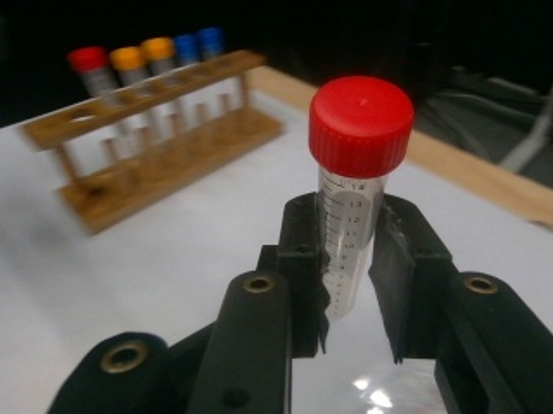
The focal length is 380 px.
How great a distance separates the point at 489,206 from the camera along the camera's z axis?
358 mm

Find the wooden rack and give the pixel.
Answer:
(161, 145)

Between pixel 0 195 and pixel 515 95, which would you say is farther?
pixel 515 95

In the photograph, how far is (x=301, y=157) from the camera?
42.5cm

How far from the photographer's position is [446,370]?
0.237 ft

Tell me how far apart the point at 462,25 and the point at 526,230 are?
1609mm

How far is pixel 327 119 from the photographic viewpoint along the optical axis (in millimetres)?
59

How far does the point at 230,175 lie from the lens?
15.95 inches

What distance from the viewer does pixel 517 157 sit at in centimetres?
138.3

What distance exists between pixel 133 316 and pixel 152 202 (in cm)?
12.3

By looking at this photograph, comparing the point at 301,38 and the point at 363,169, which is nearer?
the point at 363,169

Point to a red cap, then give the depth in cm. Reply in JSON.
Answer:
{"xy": [362, 125], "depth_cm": 5.8}

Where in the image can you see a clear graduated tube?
(349, 250)

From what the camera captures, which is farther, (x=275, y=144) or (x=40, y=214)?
(x=275, y=144)

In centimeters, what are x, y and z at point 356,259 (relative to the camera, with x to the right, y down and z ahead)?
(2.0, 1.3, 9.3)

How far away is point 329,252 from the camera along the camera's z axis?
0.301 feet

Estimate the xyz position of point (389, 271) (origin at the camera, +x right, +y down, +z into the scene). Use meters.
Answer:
(0.026, 0.015, 0.084)

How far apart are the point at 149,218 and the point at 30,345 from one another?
133 millimetres

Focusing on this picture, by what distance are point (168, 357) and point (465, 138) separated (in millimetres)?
1723

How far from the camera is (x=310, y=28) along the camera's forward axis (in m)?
1.535
